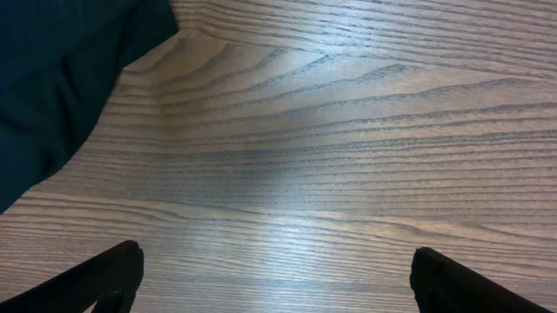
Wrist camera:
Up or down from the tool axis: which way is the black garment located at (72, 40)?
up
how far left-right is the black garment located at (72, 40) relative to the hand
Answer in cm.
left by 11.6
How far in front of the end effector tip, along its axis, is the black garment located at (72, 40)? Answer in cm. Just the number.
9.9
